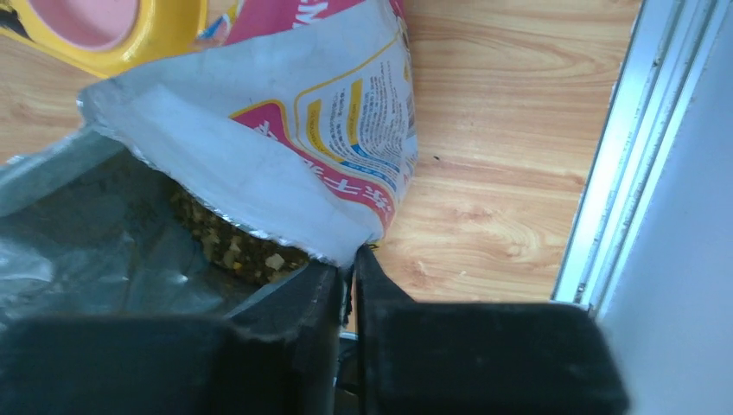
By my estimate, the spot at pixel (543, 355) is 3 cm from the camera.
Along the camera's viewing axis, the spot at pixel (704, 173) is 34 cm out.
From the viewpoint of this photo, the spot at pixel (696, 264) is 34 cm away.
Measured from the camera, the farther of the spot at pixel (70, 86) and the spot at pixel (624, 170) is the spot at pixel (70, 86).
